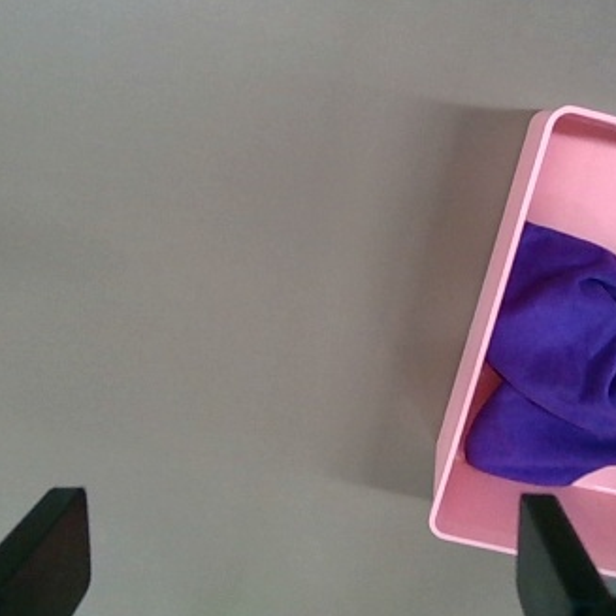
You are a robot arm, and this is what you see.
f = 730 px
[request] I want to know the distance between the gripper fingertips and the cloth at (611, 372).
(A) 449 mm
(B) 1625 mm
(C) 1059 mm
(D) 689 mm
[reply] A
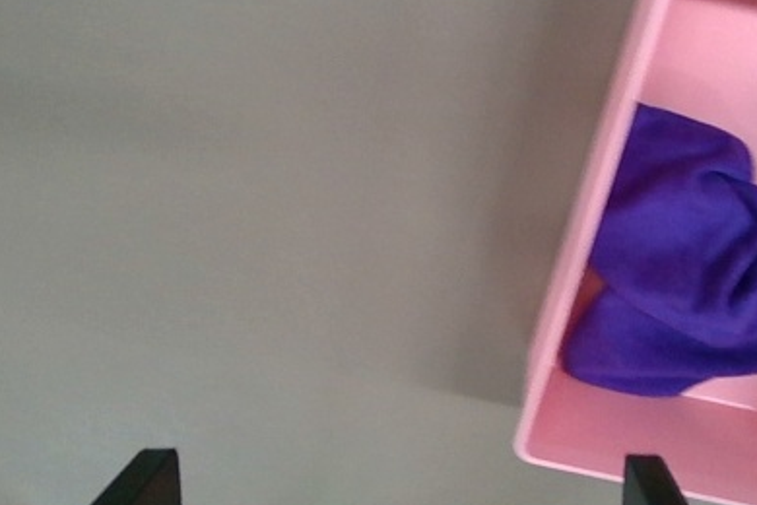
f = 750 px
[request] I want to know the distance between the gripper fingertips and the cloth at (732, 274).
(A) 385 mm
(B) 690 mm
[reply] A
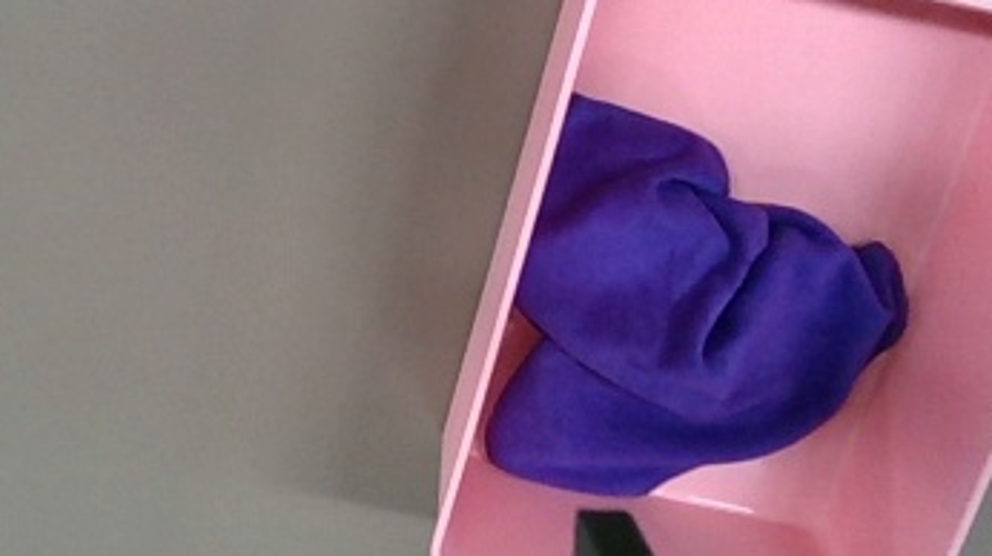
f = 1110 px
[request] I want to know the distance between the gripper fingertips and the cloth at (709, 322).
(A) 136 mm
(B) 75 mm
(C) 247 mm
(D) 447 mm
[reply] D
